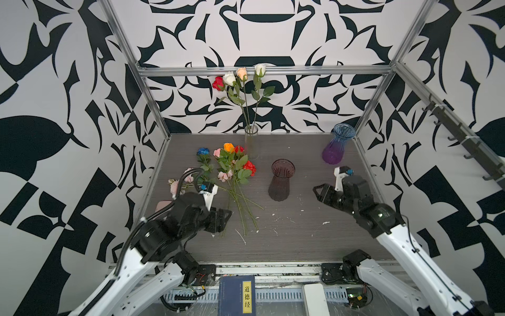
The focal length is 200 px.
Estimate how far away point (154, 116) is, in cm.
113.7
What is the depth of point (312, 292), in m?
0.676
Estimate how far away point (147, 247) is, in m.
0.441
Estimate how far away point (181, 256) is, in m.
0.673
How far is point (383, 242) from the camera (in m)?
0.497
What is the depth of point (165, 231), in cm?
46.4
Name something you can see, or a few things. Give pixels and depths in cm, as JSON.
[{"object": "peach rose stem", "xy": [242, 73], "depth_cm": 88.5}, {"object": "white rectangular device", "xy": [314, 298], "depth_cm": 66.4}, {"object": "blue purple glass vase", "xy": [333, 152], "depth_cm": 105.0}]
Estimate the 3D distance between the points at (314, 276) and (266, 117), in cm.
82.8
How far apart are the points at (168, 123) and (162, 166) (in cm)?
27.6
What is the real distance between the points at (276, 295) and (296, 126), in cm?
89.4
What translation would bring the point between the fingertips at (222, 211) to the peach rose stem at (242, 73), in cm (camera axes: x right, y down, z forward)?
5.7, -55.8, 19.0
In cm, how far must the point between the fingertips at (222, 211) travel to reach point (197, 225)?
15.2
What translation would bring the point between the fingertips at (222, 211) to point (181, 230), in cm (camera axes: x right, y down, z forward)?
-7.6, -0.6, -19.0
